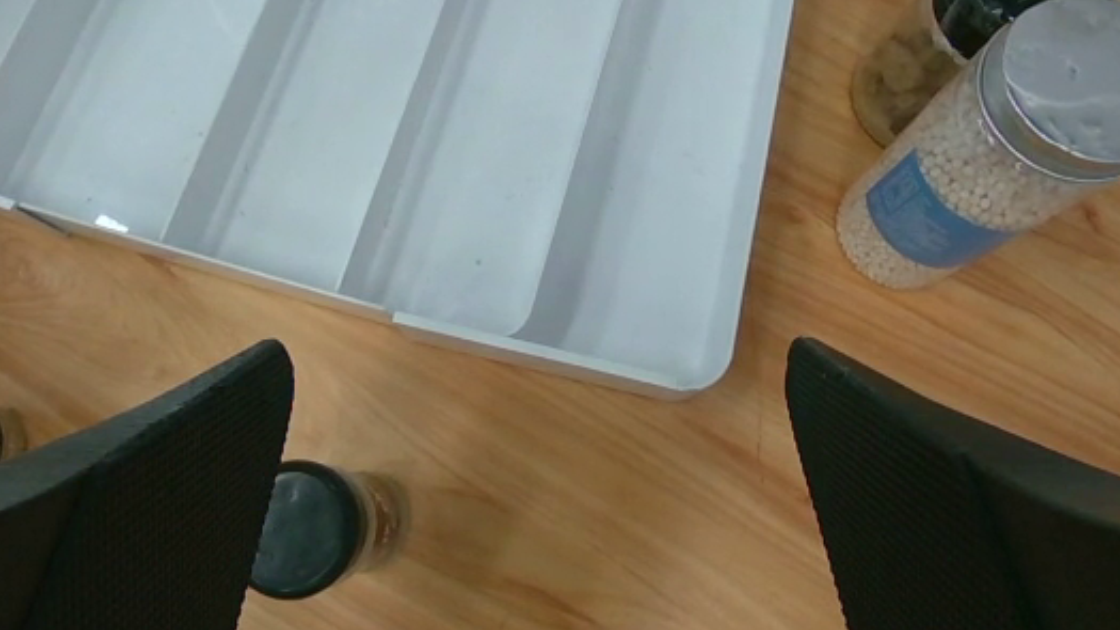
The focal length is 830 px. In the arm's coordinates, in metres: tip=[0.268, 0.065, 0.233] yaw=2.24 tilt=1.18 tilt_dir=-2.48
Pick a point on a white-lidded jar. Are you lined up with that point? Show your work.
White-lidded jar: at (1074, 95)
Going straight down, the gripper lands at: (538, 457)
Gap right in the picture ≈ 0.159 m
Gap up in the picture ≈ 0.091 m
Picture right, in the arm's axes = (cos(yaw), sin(yaw)) = (cos(2.24), sin(2.24)) = (-0.620, 0.784)
Picture up, in the arm's axes = (-sin(yaw), cos(yaw)) = (-0.784, -0.620)
Move = gap right × picture right + gap up × picture up = 0.159 × (-0.620, 0.784) + 0.091 × (-0.784, -0.620) = (-0.170, 0.068) m
Goal = tip + move = (0.268, 0.065) + (-0.170, 0.068) = (0.098, 0.133) m
Distance to move = √((-0.170)² + 0.068²) = 0.183 m
Lined up (within 0.02 m)? 0.183 ≥ 0.02, so no
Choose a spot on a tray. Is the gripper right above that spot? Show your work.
Tray: at (414, 52)
Going straight down, the gripper lands at: (538, 457)
Gap right in the picture ≈ -0.060 m
Gap up in the picture ≈ 0.194 m
Picture right, in the arm's axes = (cos(yaw), sin(yaw)) = (cos(2.24), sin(2.24)) = (-0.620, 0.784)
Picture up, in the arm's axes = (-sin(yaw), cos(yaw)) = (-0.784, -0.620)
Move = gap right × picture right + gap up × picture up = -0.060 × (-0.620, 0.784) + 0.194 × (-0.784, -0.620) = (-0.115, -0.167) m
Goal = tip + move = (0.268, 0.065) + (-0.115, -0.167) = (0.153, -0.102) m
Distance to move = √((-0.115)² + (-0.167)²) = 0.203 m
Lined up (within 0.02 m)? 0.203 ≥ 0.02, so no
